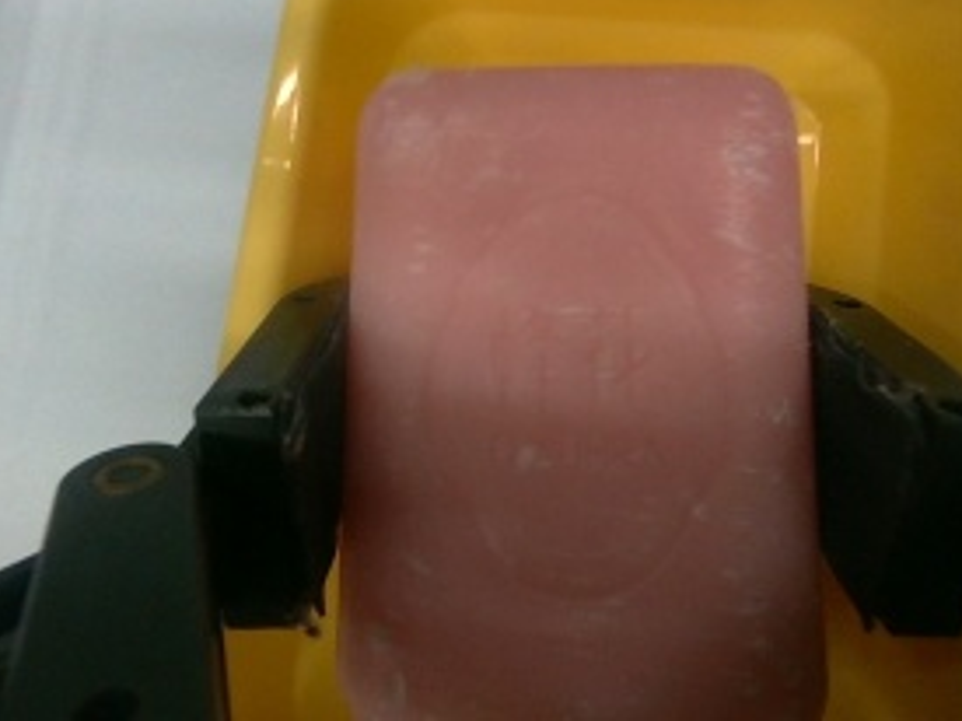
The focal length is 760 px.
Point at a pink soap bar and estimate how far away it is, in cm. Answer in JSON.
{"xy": [578, 551], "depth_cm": 7.0}
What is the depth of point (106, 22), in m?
0.142
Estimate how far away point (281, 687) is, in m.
0.084
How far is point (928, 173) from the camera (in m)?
0.095
